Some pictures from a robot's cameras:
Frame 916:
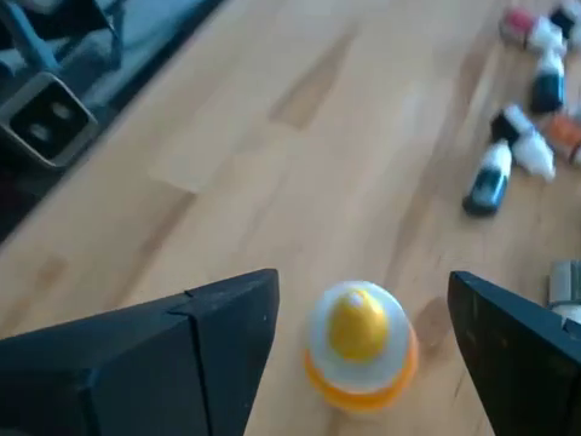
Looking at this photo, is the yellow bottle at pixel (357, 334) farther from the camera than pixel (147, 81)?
No.
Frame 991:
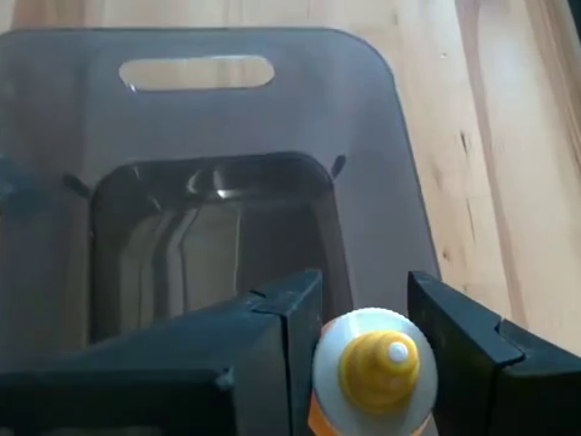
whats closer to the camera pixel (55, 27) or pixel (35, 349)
pixel (35, 349)
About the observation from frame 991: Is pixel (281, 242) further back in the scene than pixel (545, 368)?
Yes.
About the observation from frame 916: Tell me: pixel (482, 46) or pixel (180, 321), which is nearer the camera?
pixel (180, 321)
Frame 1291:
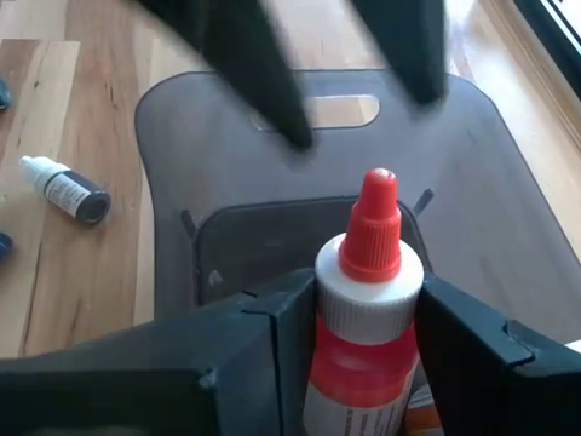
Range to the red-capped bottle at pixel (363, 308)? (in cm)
8.5
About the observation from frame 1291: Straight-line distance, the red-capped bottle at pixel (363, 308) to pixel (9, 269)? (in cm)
17.8
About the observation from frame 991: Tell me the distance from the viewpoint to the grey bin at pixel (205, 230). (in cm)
19.7
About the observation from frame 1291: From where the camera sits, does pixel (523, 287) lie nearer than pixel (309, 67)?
Yes.
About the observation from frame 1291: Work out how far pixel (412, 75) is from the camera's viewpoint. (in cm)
10.8
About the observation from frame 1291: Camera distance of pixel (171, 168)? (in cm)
22.0
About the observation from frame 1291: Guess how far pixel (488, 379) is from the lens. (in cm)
6.1
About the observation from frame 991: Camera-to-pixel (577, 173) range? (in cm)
23.0
